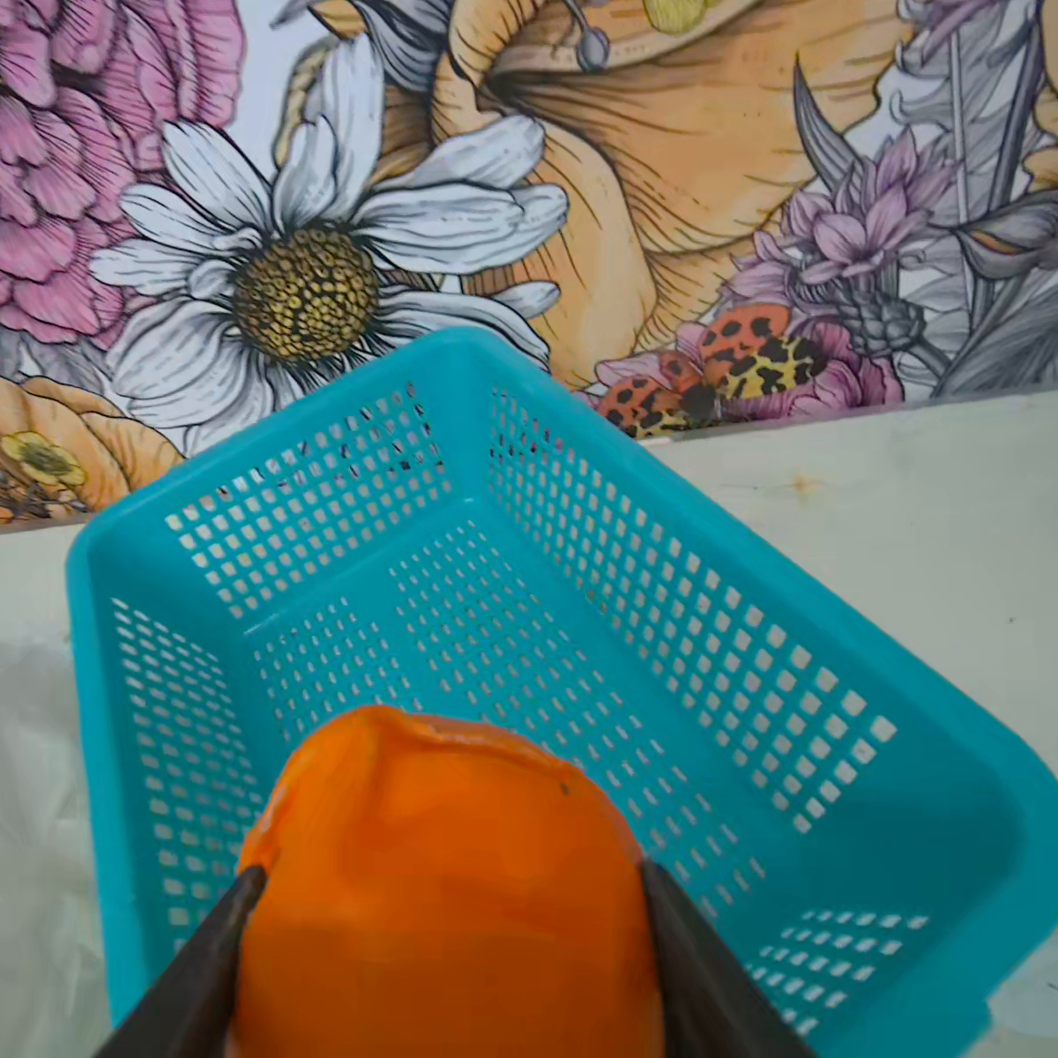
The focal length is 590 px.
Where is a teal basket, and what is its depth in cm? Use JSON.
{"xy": [431, 545], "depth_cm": 40.1}
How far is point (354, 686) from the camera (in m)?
0.349
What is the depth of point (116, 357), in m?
0.427
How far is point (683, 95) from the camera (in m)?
0.299
